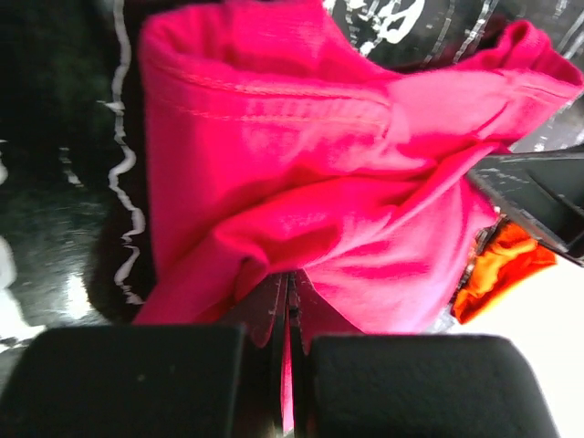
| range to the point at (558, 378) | 69.9 centimeters |
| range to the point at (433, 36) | 15.2 centimeters |
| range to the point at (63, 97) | 8.1 centimeters |
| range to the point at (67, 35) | 7.5 centimeters |
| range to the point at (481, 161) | 22.2 centimeters |
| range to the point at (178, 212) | 10.6 centimeters |
